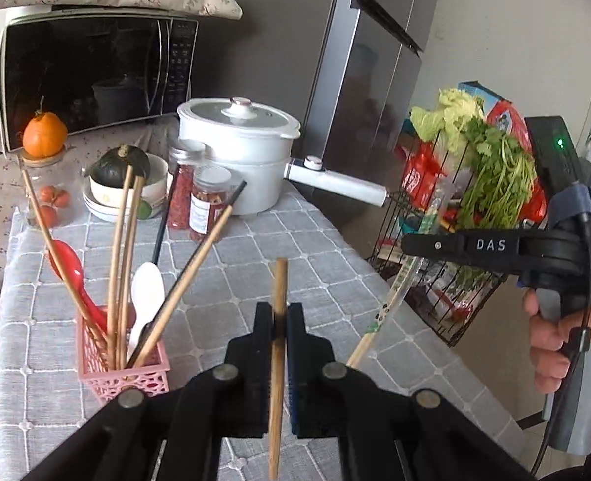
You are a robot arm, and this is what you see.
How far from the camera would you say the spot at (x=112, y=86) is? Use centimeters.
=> 48.4 centimeters
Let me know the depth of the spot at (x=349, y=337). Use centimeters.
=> 39.9 centimeters
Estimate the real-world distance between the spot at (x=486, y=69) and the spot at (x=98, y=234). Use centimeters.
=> 297.3 centimeters
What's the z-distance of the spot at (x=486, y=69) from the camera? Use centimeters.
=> 198.8 centimeters
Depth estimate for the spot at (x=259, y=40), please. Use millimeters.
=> 684 millimeters
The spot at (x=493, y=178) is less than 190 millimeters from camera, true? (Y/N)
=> N
